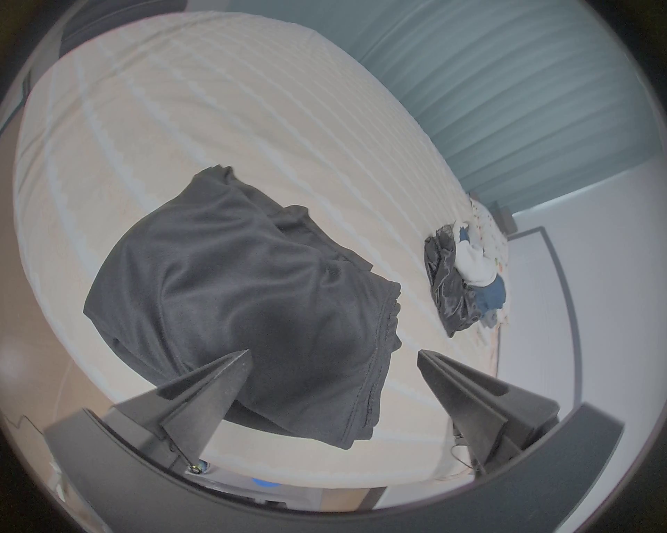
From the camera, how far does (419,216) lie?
0.411 metres

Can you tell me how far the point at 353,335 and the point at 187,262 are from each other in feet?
0.580

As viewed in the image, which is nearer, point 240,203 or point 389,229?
point 240,203

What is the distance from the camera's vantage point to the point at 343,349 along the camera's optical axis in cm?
18.5

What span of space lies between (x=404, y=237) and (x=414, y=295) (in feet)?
0.374

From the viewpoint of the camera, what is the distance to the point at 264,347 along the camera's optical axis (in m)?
0.138

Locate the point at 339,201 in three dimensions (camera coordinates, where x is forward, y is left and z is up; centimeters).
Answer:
(25.6, -0.9, 9.6)

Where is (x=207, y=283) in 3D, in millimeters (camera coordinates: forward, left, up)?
(120, 95, -13)

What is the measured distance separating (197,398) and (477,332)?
75.9 cm

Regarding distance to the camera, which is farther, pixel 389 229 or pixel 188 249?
pixel 389 229

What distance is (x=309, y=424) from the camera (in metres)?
0.139

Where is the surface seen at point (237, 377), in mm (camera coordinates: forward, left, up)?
(76, 48, -56)

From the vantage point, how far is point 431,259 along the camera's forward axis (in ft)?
1.191

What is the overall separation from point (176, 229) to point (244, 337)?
0.105 metres

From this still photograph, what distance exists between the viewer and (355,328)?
0.202 m

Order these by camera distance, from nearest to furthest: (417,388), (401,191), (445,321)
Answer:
(417,388) < (445,321) < (401,191)

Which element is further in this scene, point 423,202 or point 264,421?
point 423,202

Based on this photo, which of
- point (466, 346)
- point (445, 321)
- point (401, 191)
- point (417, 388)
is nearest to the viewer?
point (417, 388)

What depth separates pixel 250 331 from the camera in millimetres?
132

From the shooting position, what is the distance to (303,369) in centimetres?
15.3

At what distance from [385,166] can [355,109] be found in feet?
0.668

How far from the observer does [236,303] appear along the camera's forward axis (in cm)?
12.7

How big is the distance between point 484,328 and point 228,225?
0.773 meters
